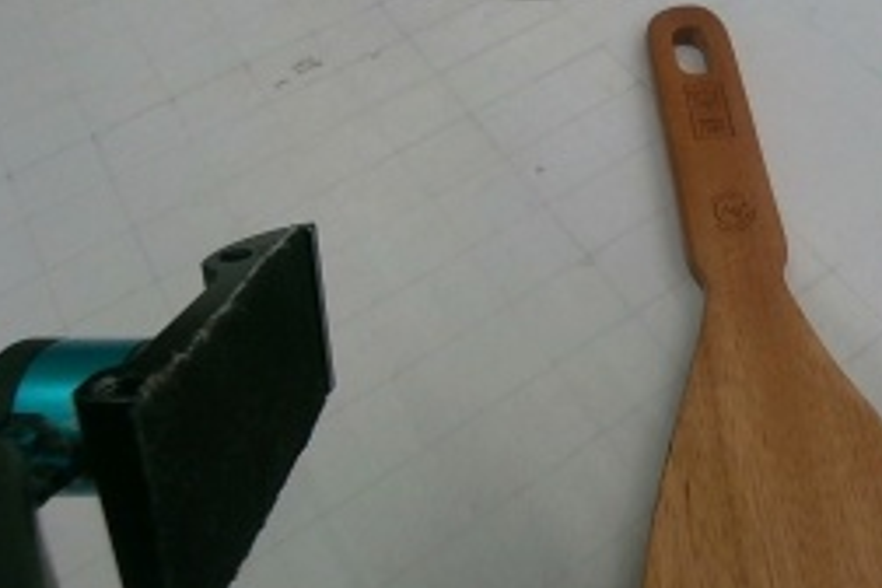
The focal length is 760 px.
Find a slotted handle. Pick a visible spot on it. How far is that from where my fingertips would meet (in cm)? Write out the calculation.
Where the fingertips would meet: pixel (612, 278), depth: about 11.2 cm
Slotted handle: pixel (726, 194), depth: about 19.3 cm
Ahead = object depth - fingertip depth = 19.3 - 11.2 = 8.1 cm
Right of the fingertips: about 3.5 cm
Down from the fingertips: about -1.6 cm
Total distance = sqrt(ahead^2 + right^2 + down^2) = sqrt(8.1^2 + 3.5^2 + (-1.6)^2) = 9.0 cm
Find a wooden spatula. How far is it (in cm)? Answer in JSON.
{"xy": [813, 558], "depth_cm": 14.7}
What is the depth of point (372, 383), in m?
0.18
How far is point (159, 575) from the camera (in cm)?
6.2
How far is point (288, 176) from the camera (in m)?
0.21
